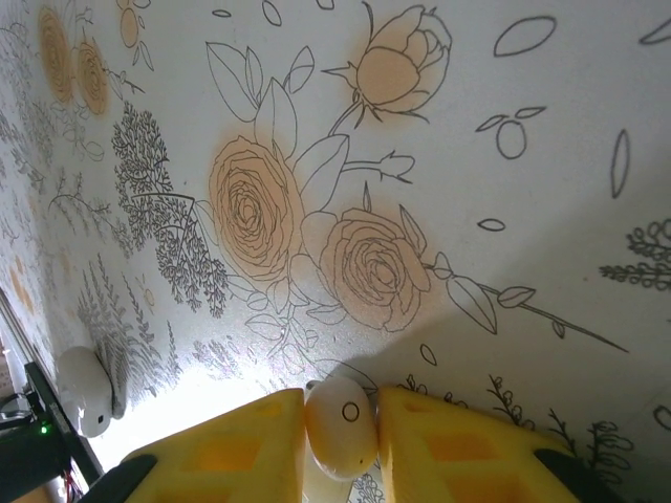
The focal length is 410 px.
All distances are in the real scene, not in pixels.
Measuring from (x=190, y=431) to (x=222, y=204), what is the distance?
66 mm

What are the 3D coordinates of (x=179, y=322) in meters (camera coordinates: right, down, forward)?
(-0.062, 0.028, 0.160)

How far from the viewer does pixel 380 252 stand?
8.4 centimetres

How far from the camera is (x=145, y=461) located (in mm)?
62

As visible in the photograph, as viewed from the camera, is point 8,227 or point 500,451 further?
point 8,227

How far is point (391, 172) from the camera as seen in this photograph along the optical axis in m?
0.08

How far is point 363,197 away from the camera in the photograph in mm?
83

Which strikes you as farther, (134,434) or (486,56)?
(134,434)

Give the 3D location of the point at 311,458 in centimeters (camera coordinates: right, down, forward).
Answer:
(-0.7, 5.2, 10.3)

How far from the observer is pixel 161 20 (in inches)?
4.61

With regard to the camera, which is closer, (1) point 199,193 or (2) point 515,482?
(2) point 515,482

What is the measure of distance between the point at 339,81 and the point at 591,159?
0.155 ft

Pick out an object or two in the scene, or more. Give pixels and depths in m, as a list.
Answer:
- small whitish earbud (341, 424): 0.087 m

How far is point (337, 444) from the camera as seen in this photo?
0.285 ft

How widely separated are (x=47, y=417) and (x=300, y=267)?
0.46m

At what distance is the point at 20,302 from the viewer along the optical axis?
0.43m

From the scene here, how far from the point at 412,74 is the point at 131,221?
0.461ft

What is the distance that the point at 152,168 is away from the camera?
0.14 meters
